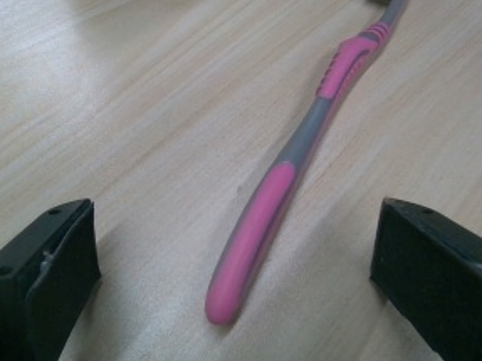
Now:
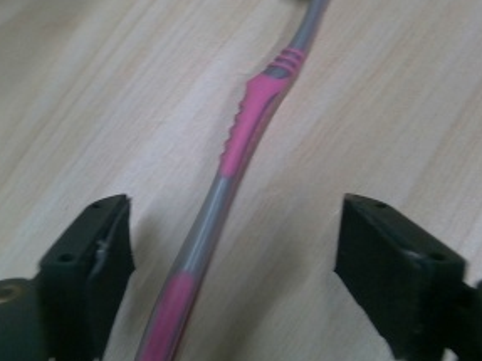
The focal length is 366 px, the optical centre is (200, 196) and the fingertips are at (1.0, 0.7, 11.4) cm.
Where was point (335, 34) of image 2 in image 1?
[411, 30]
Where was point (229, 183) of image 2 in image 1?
[326, 108]
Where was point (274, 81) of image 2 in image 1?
[366, 41]
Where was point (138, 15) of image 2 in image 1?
[244, 4]
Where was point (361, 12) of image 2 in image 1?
[434, 18]
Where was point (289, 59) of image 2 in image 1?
[378, 29]
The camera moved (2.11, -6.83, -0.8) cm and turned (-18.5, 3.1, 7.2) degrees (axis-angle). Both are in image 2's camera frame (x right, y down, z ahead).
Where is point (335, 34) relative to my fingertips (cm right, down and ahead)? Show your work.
Same point in image 1: (411, 30)
Lens distortion: small
Corrected for the turn = (411, 30) rotated by (18.5, -3.1, -7.2) degrees = (399, -168)
Shift in y = -168 − 34 = -202 px
Pixels from centre = -168 − 196 = -364 px
Depth = (focal length × move down − pixels from centre × move ahead) ÷ shift = (366 × (-6.83) − (-364) × (-0.8)) ÷ (-202) = (-2499.78 − 291.2) ÷ (-202) = -2790.98 ÷ (-202) = 13.8 cm
Right of the camera = (x − centre x) × depth ÷ focal length = (335 − 200) × 13.8 ÷ 366 = 5.1 cm
Down from the camera = (y − centre y) × depth ÷ focal length = (34 − 196) × 13.8 ÷ 366 = -6.1 cm
From the fingertips = (right, down, depth) − fingertips = (5.1, -6.1, 13.8) − (1.0, 0.7, 11.4) = (4.1, -6.8, 2.4) cm
Between the fingers? no
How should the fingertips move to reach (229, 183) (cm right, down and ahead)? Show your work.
Same point in image 1: (326, 108)
Lens distortion: small
Corrected for the turn = (326, 108) rotated by (18.5, -3.1, -7.2) degrees = (300, -47)
Shift in y = -47 − 183 = -230 px
Pixels from centre = -47 − 196 = -243 px
Depth = (focal length × move down − pixels from centre × move ahead) ÷ shift = (366 × (-6.83) − (-243) × (-0.8)) ÷ (-230) = (-2499.78 − 194.4) ÷ (-230) = -2694.18 ÷ (-230) = 11.7 cm
Right of the camera = (x − centre x) × depth ÷ focal length = (229 − 200) × 11.7 ÷ 366 = 0.9 cm
Down from the camera = (y − centre y) × depth ÷ focal length = (183 − 196) × 11.7 ÷ 366 = -0.4 cm
From the fingertips = (right, down, depth) − fingertips = (0.9, -0.4, 11.7) − (1.0, 0.7, 11.4) = (-0.1, -1.1, 0.3) cm
Between the fingers? maybe
